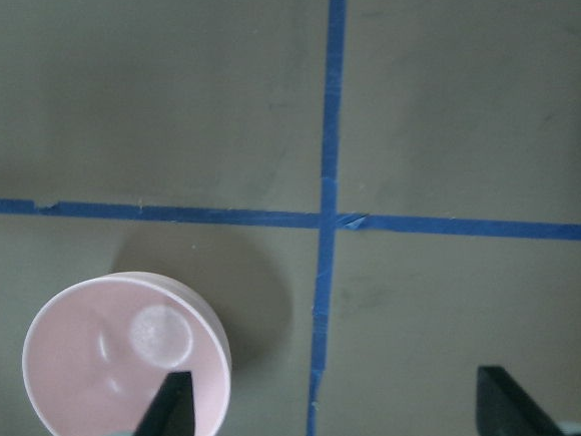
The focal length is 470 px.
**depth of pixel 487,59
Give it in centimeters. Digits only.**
25.5

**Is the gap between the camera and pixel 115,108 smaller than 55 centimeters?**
yes

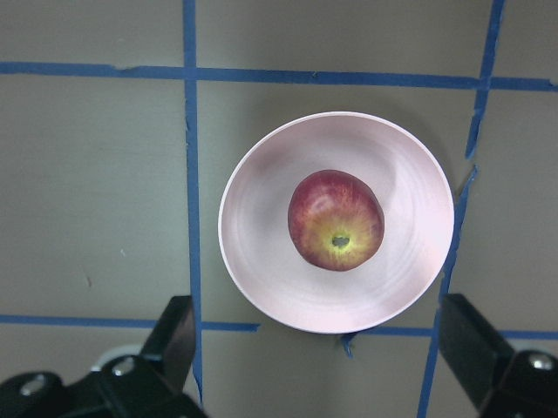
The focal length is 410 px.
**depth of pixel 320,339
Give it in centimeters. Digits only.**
40.6

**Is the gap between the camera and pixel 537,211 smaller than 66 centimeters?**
yes

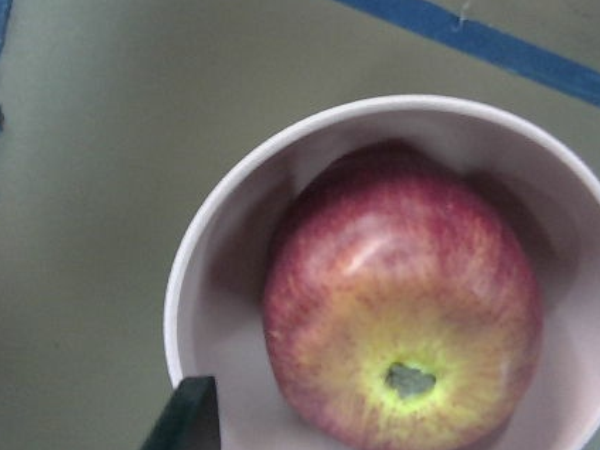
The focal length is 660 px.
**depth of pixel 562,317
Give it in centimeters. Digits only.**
18.8

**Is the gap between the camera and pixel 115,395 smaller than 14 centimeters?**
no

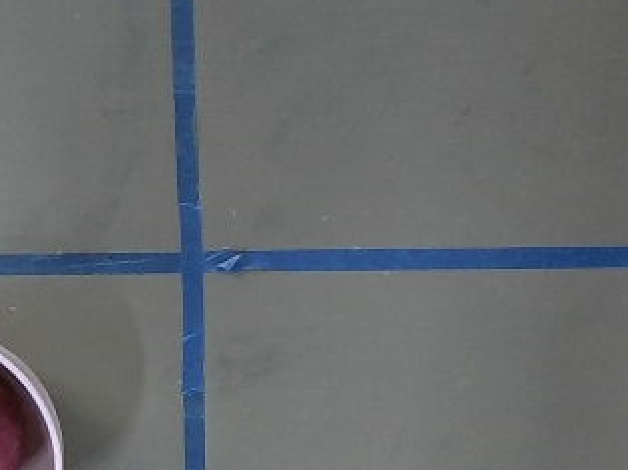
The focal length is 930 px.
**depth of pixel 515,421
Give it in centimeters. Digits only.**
43.3

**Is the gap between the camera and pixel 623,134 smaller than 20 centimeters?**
no

